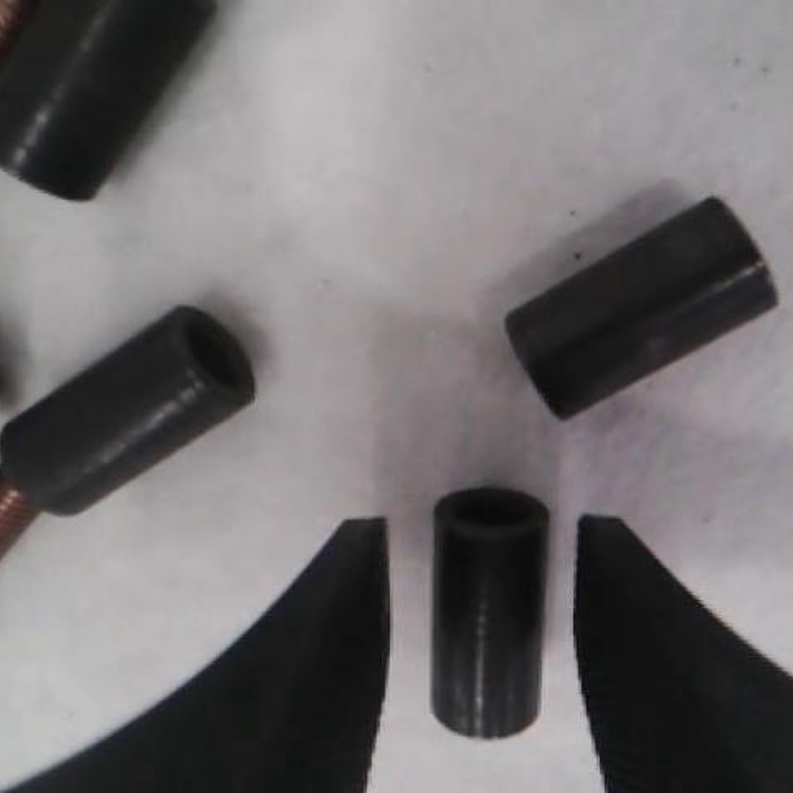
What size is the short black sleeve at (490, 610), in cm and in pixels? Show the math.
True size ≈ 3.8 cm
Endpoints: (488, 739), (492, 488)
Size in pixels = √((492 − 488)² + (739 − 488)²) = 251 px
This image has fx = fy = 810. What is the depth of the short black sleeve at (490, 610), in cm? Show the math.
Distance from the camera = focal length × true size ÷ size in pixels = 810 × 3.8 ÷ 251 = 12.3 cm
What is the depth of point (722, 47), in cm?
11.6
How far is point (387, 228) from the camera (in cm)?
12.5
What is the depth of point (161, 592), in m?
0.141
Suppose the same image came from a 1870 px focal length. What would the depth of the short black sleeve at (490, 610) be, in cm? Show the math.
Distance from the camera = focal length × true size ÷ size in pixels = 1870 × 3.8 ÷ 251 = 28.3 cm
